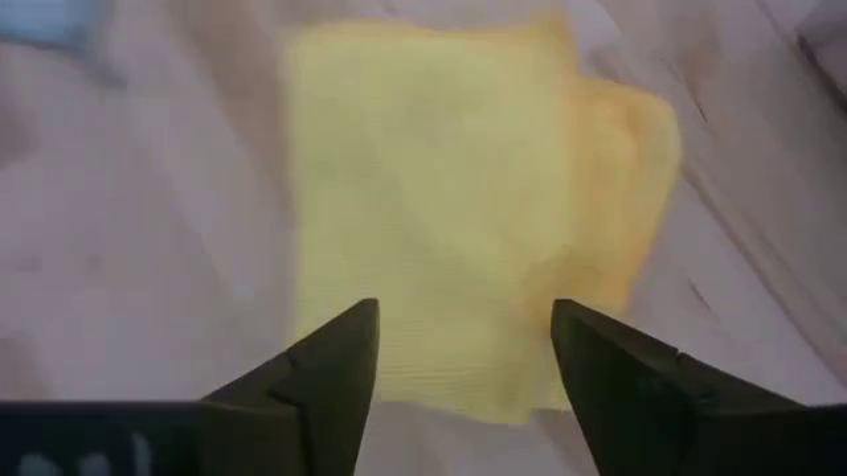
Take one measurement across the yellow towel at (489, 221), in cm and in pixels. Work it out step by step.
Actual span ≈ 15.0 cm
Endpoints: (296, 223), (657, 220)
Apparent span = √((657 - 296)² + (223 - 220)²) = 361 px
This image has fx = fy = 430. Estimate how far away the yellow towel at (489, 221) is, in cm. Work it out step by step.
Depth = focal length × actual span / apparent span = 430 × 15.0 / 361 = 17.9 cm
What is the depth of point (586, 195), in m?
0.167
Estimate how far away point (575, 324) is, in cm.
9.2
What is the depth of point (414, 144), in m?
0.176
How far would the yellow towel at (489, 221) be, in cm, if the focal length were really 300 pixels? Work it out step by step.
Depth = focal length × actual span / apparent span = 300 × 15.0 / 361 = 12.5 cm
